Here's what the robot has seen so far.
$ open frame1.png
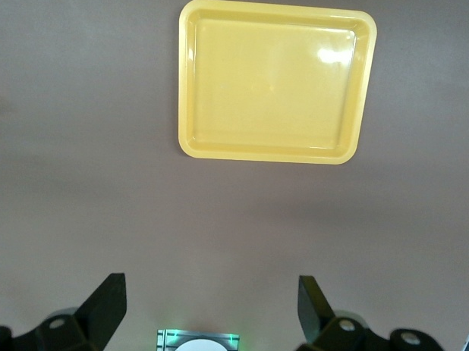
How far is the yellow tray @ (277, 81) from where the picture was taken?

53.7 cm

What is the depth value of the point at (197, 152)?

54.6 cm

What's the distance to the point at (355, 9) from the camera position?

50.6 cm

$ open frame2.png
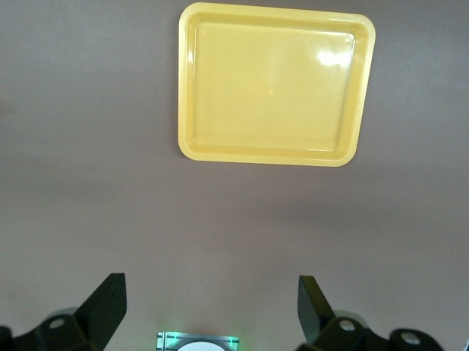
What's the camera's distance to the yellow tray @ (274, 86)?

54.1 cm

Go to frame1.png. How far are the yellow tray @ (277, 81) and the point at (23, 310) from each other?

75.0 cm

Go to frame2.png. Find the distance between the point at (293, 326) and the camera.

70.2 cm

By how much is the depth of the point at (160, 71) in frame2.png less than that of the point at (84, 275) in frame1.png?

11.8 cm

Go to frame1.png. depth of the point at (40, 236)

61.2 cm

